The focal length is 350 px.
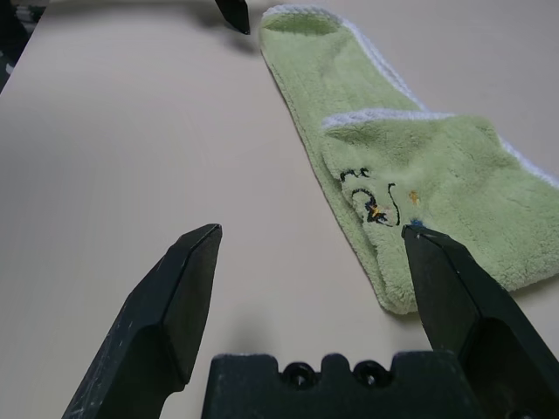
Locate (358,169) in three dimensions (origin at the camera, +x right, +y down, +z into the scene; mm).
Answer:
(50, -24, 209)

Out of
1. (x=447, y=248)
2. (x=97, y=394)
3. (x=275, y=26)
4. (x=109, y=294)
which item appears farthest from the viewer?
(x=275, y=26)

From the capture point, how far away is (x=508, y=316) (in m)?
0.076

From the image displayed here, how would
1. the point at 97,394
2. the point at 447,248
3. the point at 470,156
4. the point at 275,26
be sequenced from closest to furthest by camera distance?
1. the point at 97,394
2. the point at 447,248
3. the point at 470,156
4. the point at 275,26

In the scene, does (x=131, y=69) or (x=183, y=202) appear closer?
(x=183, y=202)

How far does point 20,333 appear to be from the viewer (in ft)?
0.463

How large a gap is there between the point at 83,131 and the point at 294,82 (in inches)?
6.43

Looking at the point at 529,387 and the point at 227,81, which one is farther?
the point at 227,81

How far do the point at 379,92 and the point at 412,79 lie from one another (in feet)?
0.214

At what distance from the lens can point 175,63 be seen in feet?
0.978

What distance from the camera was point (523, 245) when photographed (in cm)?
18.6

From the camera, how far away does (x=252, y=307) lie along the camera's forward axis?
0.160 m

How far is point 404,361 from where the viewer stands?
65 millimetres

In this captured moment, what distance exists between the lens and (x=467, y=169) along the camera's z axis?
221 mm

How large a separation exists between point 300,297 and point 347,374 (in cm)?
10.5

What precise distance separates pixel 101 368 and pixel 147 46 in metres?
0.313

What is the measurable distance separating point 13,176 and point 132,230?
0.267ft

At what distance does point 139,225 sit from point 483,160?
0.215 m

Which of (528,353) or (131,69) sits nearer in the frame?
(528,353)

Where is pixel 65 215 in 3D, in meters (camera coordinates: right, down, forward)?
(-0.112, 0.003, 0.181)

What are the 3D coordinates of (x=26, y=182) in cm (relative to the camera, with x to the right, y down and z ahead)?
(-14.0, -1.5, 19.2)

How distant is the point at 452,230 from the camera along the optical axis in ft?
0.647

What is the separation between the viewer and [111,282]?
0.160 m
